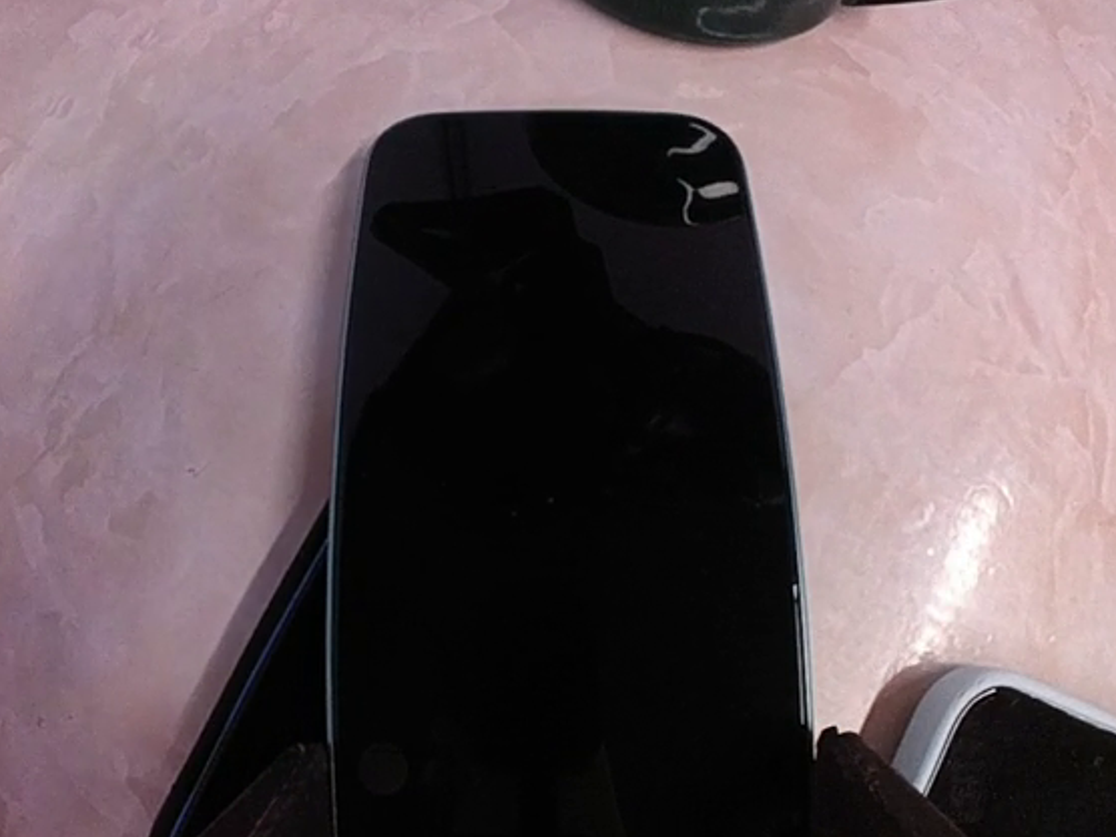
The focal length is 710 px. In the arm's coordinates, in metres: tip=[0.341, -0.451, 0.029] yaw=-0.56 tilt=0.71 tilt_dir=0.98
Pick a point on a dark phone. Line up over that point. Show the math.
Dark phone: pixel (571, 711)
Where the gripper would land: (570, 781)
Gap right in the picture ≈ 0.000 m
Gap up in the picture ≈ 0.011 m
Picture right, in the arm's axes = (cos(yaw), sin(yaw)) = (cos(-0.56), sin(-0.56)) = (0.847, -0.531)
Picture up, in the arm's axes = (-sin(yaw), cos(yaw)) = (0.531, 0.847)
Move = gap right × picture right + gap up × picture up = 0.000 × (0.847, -0.531) + 0.011 × (0.531, 0.847) = (0.006, 0.009) m
Goal = tip + move = (0.341, -0.451) + (0.006, 0.009) = (0.347, -0.442) m
Length of the move = √(0.006² + 0.009²) = 0.011 m
Lined up already (within 0.02 m)? 0.011 < 0.02, so yes
